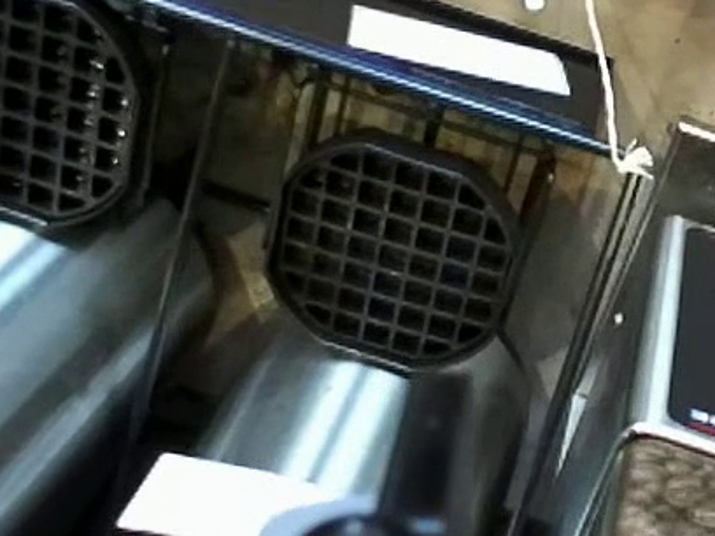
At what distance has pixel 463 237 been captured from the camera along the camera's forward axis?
0.553m

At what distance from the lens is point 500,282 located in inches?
21.93

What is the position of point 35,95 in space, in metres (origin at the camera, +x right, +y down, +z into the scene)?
(-0.131, -0.072, 0.570)

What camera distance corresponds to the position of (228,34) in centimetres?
53.0

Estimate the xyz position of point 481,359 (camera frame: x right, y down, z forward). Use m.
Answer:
(0.060, 0.045, 0.622)

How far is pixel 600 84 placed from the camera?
0.564 m

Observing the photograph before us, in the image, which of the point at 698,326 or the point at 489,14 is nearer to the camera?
the point at 698,326

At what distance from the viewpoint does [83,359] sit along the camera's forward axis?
1.938 feet

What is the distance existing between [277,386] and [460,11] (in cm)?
19.3

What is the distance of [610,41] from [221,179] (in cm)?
21.7

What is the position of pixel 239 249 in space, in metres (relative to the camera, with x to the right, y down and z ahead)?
(-0.060, -0.010, 0.702)

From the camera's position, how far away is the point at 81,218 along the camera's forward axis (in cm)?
58.9

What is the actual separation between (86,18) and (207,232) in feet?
0.590

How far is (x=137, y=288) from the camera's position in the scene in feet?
2.072

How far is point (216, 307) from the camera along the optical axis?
0.717 metres

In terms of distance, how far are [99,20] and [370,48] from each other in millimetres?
108

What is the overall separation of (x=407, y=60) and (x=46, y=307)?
18.9 cm

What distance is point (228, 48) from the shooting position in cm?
54.1

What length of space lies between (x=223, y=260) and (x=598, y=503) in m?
0.360
